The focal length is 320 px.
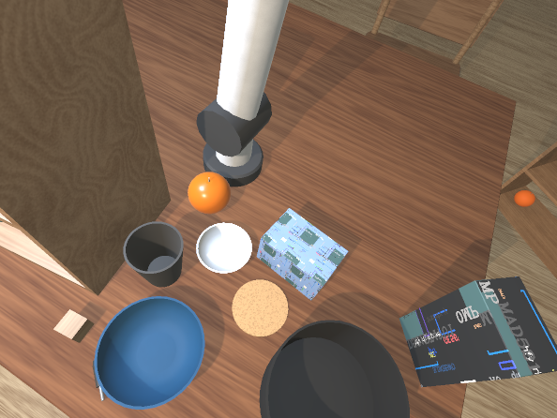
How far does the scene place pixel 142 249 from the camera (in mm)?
473

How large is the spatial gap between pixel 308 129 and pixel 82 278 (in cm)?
52.8

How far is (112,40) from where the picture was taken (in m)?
0.304

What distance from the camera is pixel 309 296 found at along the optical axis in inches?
20.19

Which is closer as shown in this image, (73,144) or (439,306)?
(73,144)

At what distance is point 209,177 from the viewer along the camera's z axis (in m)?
0.523

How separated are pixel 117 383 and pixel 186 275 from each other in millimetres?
168

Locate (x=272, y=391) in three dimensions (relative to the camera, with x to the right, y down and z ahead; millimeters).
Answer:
(-9, 252, 441)

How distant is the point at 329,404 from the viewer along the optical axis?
44.4 centimetres

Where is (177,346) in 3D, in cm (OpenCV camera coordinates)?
(-14.3, 19.5, 45.2)

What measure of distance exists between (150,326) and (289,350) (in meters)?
0.205

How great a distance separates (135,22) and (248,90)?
620 mm

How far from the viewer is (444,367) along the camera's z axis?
42.5cm

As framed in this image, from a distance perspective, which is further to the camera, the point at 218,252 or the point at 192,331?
the point at 218,252

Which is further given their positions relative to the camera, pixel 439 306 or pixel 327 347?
pixel 327 347

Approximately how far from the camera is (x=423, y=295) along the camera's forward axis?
556mm

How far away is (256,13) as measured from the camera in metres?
0.354
